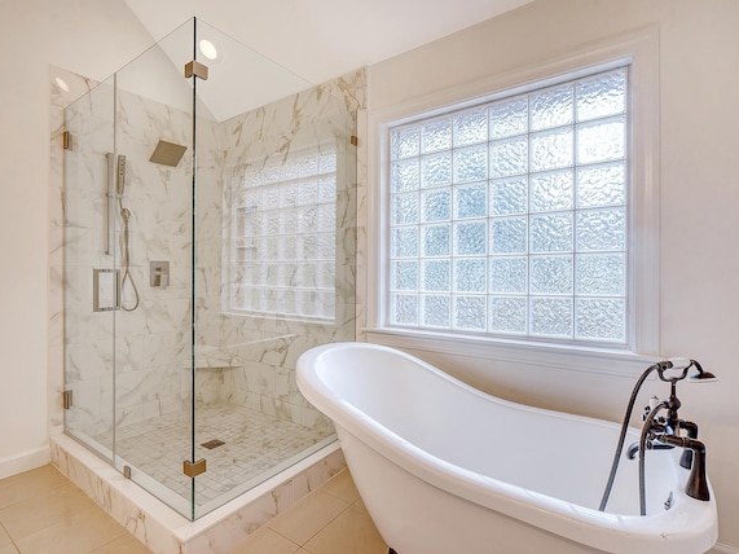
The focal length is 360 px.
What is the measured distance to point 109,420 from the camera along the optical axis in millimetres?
2078

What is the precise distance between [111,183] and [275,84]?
112 centimetres

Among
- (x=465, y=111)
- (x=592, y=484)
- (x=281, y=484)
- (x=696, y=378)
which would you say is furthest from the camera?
(x=465, y=111)

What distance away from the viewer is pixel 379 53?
2.26 metres

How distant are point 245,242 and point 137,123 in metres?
0.91

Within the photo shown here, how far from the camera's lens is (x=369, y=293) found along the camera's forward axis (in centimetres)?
234

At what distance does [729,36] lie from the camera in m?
1.33

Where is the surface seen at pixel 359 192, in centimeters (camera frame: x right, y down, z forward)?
(-6, -56, 239)

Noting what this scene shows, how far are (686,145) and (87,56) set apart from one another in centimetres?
327

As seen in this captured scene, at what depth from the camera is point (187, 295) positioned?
2.01 m

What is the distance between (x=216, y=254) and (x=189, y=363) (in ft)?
2.00

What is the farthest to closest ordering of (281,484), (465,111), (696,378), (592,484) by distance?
(465,111) → (281,484) → (592,484) → (696,378)

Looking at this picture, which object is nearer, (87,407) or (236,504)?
(236,504)

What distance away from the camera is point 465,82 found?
1958mm

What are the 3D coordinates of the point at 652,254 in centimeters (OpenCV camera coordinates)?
(117, -9, 147)

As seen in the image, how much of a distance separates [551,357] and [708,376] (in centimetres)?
68

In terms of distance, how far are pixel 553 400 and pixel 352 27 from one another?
2.36 meters

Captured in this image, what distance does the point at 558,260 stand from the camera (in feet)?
5.77

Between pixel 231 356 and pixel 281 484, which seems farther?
pixel 231 356

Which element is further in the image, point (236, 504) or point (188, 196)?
point (188, 196)

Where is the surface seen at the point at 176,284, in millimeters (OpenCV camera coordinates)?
(-1097, 41, 2118)

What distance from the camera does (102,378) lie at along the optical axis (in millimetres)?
2176

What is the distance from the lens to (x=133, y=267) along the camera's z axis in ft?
7.18
